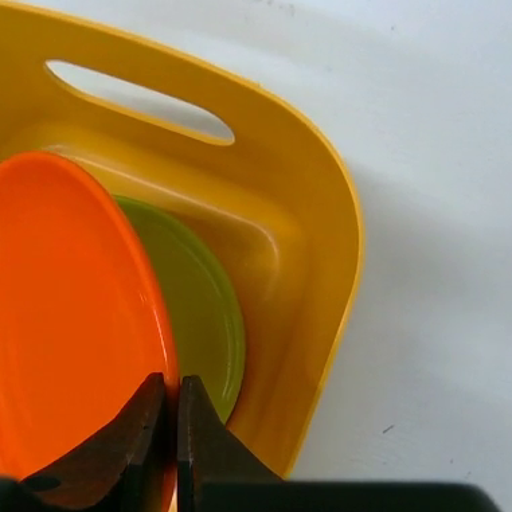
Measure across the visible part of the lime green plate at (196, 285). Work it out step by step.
Physical span ≈ 9.8 cm
Opposite edges: (162, 211), (234, 405)
Span in pixels = √((234 − 162)² + (405 − 211)²) = 207 px
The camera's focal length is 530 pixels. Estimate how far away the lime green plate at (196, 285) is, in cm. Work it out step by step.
Depth = focal length × physical span / span in pixels = 530 × 9.8 / 207 = 25.1 cm
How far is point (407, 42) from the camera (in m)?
0.257
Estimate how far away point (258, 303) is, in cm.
27.6
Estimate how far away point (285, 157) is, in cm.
19.4
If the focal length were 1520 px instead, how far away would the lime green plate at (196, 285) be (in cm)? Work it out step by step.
Depth = focal length × physical span / span in pixels = 1520 × 9.8 / 207 = 72.0 cm
